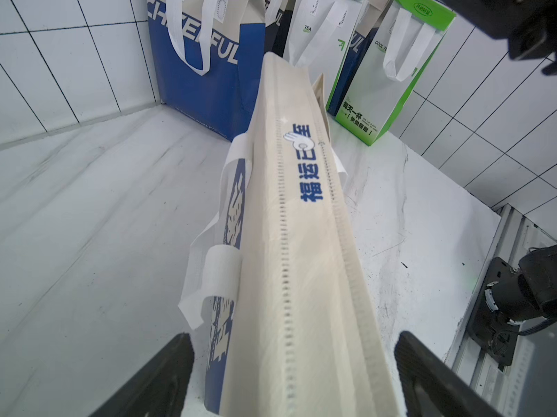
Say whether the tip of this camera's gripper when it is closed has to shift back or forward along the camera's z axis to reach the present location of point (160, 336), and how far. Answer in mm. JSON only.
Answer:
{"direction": "forward", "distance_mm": 193}

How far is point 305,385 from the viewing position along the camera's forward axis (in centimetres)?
6.4

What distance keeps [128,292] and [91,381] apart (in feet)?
0.291

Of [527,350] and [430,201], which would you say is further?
[430,201]

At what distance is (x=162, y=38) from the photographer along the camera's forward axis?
1.377ft

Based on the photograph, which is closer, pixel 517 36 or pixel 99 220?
pixel 517 36

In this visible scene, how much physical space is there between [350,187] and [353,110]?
0.203 metres

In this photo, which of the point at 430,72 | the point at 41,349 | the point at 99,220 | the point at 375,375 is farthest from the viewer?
the point at 430,72

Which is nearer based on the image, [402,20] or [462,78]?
[402,20]

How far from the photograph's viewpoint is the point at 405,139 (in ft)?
2.251

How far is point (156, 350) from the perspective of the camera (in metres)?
0.280

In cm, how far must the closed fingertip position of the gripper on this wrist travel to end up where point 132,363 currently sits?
26.7

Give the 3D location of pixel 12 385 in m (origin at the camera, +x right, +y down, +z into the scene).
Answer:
(-0.266, 0.166, 0.242)

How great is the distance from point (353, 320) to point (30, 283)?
39.2 cm

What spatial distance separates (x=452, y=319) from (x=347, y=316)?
432mm

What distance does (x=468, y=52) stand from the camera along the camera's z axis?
1.660 ft

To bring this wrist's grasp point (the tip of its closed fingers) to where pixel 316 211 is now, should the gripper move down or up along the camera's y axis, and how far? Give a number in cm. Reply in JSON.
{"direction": "up", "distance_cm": 5.0}

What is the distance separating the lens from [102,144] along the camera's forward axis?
0.426 meters

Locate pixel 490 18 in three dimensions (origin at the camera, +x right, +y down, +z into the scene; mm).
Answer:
(109, -92, 118)

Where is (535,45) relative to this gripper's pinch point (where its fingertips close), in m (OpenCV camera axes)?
(0.123, -0.126, 0.016)

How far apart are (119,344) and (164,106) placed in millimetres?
432

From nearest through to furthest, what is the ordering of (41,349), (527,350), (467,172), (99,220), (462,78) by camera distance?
(41,349)
(99,220)
(527,350)
(462,78)
(467,172)

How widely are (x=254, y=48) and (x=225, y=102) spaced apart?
10.1cm

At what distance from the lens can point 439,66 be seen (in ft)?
1.817

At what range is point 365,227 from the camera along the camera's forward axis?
0.451 m

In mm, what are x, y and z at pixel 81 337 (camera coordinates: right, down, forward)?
(-224, 138, 274)

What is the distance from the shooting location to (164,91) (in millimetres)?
492
